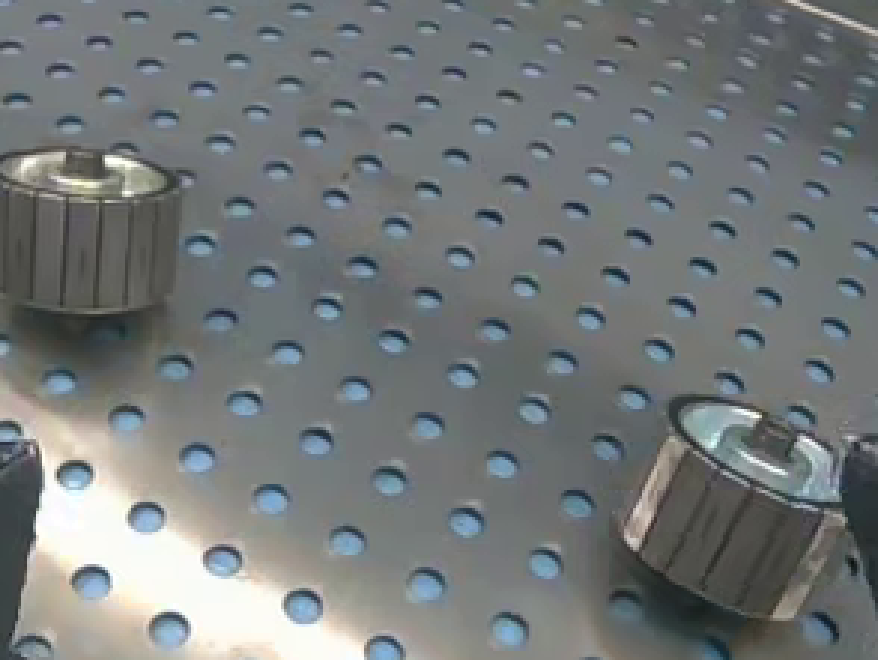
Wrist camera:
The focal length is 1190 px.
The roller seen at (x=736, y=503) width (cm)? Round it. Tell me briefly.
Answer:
The true width of the roller seen at (x=736, y=503) is 3 centimeters.
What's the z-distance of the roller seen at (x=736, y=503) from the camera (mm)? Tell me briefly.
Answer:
The depth of the roller seen at (x=736, y=503) is 193 millimeters.
